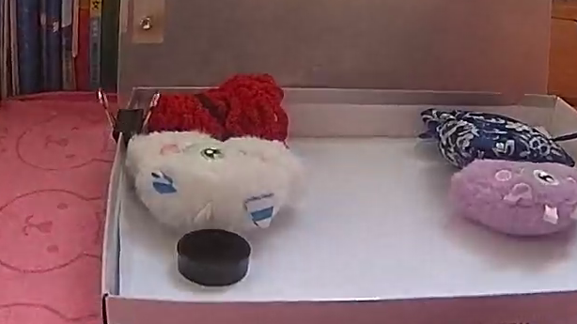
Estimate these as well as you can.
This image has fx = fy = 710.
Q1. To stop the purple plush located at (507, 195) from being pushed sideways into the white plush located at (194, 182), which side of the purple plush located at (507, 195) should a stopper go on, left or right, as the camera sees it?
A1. left

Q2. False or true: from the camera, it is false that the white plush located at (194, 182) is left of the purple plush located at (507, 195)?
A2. false

